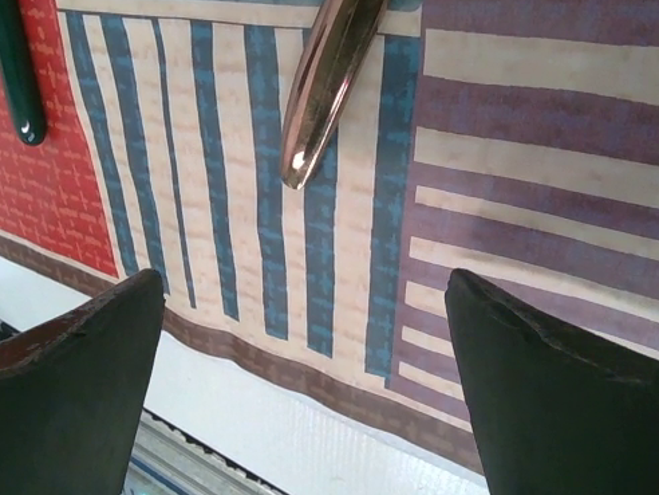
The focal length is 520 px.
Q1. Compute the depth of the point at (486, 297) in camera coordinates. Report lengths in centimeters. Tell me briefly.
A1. Estimated at 12.1 cm.

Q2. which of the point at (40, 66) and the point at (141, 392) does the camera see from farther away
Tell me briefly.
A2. The point at (40, 66).

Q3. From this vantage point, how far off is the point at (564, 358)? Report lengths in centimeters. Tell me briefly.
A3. About 8.7 cm from the camera.

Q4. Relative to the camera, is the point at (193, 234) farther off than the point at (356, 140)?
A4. Yes

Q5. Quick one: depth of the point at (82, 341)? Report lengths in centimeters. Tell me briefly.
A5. Close to 9.4 cm.

